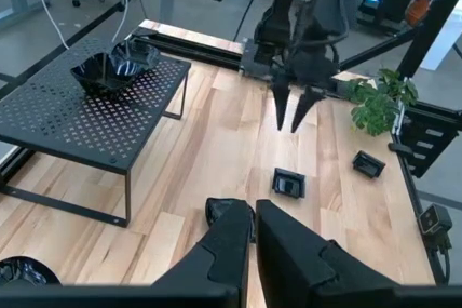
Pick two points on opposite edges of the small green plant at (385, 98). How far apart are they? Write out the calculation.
True size ≈ 16.3 cm
Opposite edges: (351, 112), (415, 88)
Apparent size = √((415 - 351)² + (112 - 88)²) = 68 px
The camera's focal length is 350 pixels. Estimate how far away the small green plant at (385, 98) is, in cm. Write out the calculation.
Depth = focal length · true size / apparent size = 350 · 16.3 / 68 = 83.9 cm
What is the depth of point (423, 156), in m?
1.007
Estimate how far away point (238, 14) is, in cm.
346.6
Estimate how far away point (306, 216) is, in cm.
62.3
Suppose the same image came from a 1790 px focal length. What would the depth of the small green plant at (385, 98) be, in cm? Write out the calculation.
Depth = focal length · true size / apparent size = 1790 · 16.3 / 68 = 429.1 cm
